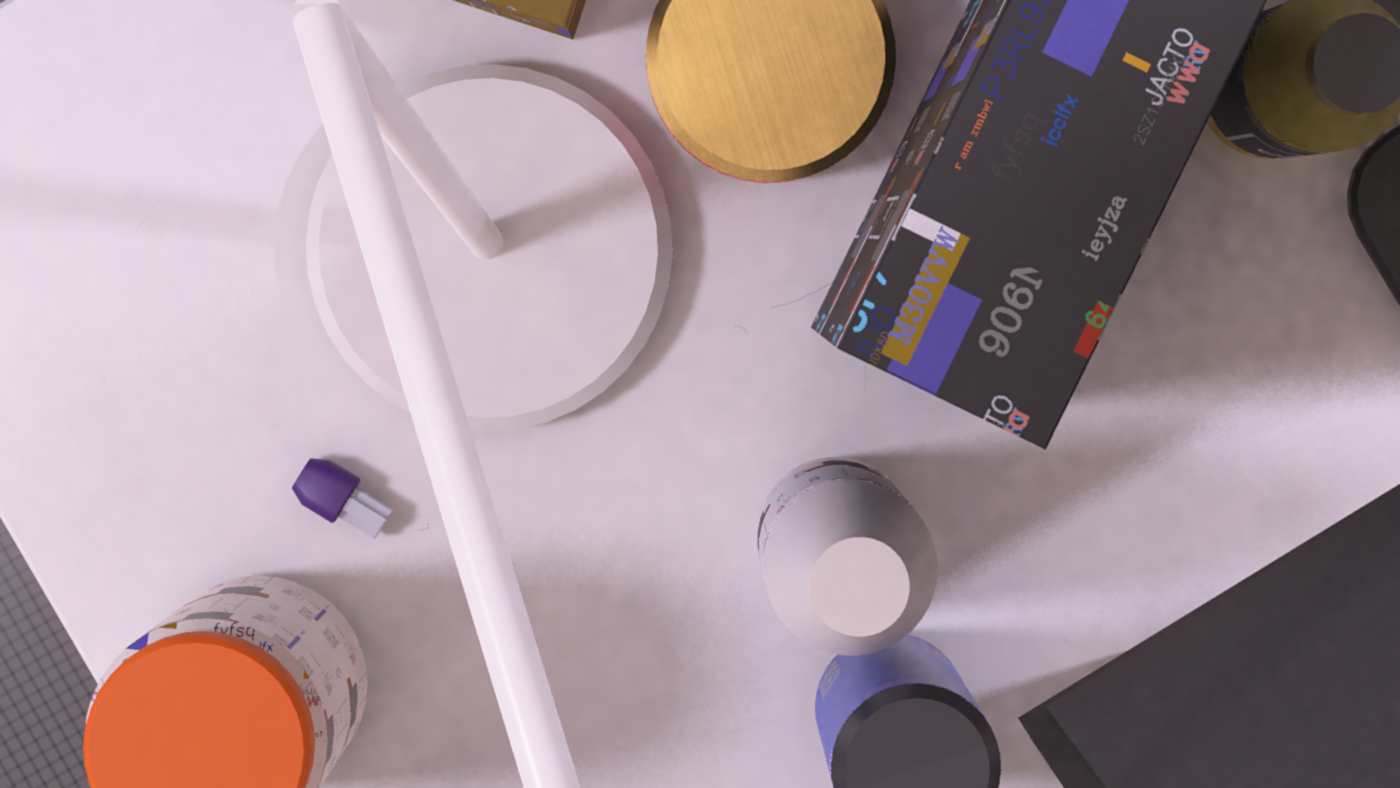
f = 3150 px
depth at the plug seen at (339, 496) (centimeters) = 109.1
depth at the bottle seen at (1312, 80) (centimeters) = 95.3
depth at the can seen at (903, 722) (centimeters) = 97.5
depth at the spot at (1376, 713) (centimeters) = 73.2
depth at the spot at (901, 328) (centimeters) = 89.9
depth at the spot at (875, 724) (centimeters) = 97.5
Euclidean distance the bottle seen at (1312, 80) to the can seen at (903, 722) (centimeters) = 23.3
